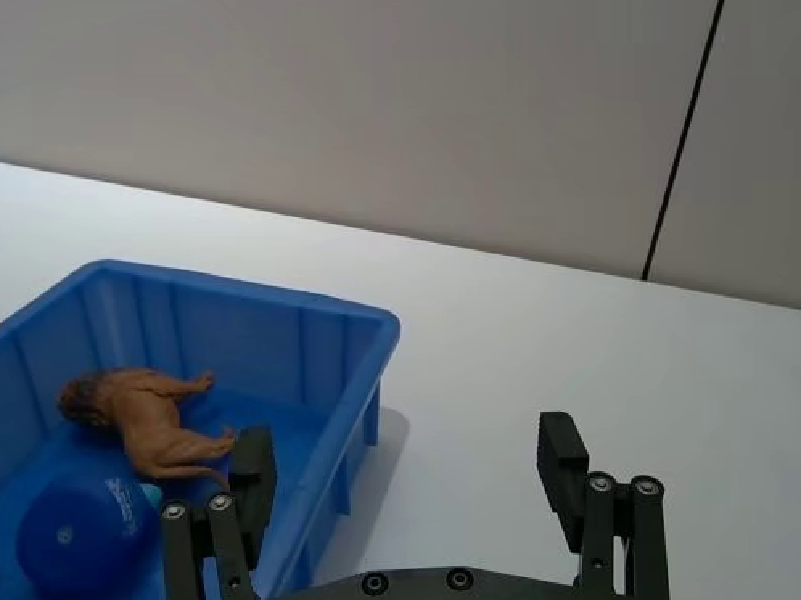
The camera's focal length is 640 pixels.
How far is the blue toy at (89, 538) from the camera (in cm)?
24.9
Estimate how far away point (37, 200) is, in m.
0.566
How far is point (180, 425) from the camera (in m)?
0.335
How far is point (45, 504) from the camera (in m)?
0.245
